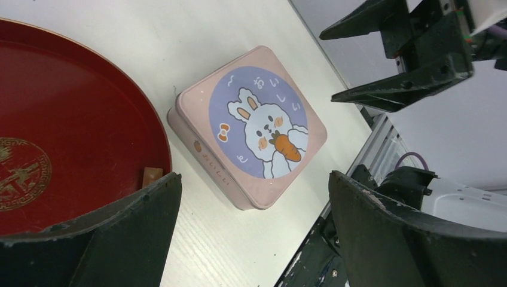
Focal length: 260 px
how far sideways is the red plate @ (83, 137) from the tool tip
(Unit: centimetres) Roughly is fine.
19 left
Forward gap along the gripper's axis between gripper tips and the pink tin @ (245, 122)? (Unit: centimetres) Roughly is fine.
16
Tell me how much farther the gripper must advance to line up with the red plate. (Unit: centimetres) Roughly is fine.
11
